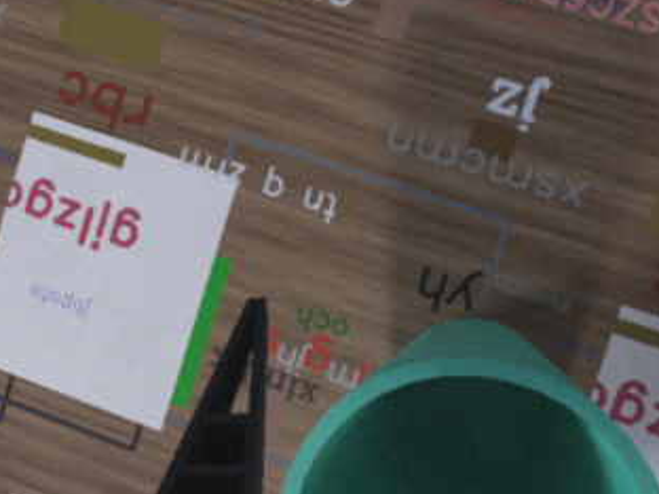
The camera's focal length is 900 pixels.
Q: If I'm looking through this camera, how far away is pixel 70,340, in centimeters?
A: 27.8
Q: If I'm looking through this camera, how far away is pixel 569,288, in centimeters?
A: 25.3
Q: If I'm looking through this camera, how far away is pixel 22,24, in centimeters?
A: 27.4
